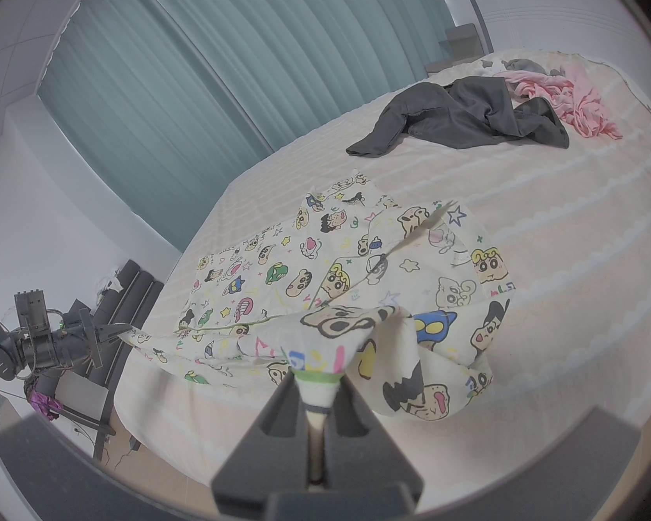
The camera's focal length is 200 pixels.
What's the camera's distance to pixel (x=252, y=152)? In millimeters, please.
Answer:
Roughly 1383 mm.
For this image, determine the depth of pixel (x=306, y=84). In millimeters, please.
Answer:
Roughly 1071 mm.
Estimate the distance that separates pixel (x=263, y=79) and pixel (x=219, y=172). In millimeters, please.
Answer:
Roughly 835 mm.
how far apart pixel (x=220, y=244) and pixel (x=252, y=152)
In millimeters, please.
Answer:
Roughly 1141 mm.
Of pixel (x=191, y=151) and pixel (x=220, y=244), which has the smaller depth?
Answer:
Pixel (x=220, y=244).
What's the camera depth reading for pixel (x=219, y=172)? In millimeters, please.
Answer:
Roughly 1485 mm.
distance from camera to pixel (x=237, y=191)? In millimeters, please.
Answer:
Roughly 976 mm.
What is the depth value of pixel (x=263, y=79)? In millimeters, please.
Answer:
Roughly 1011 mm.
